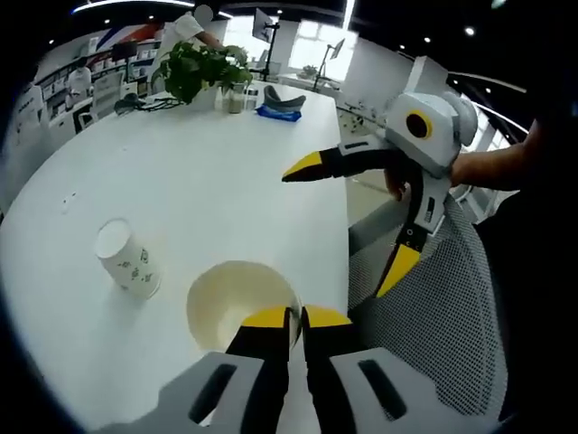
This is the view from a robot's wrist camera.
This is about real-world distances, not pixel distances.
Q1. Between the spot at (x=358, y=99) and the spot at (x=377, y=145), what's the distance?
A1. About 5.564 meters.

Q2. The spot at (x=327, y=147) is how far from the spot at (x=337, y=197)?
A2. About 0.252 meters.

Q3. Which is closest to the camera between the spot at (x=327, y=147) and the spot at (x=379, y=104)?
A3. The spot at (x=327, y=147).

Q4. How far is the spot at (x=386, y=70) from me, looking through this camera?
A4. About 3.660 meters.

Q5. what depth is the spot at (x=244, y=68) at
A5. About 0.543 meters.

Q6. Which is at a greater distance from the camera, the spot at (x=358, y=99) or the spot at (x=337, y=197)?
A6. The spot at (x=358, y=99).

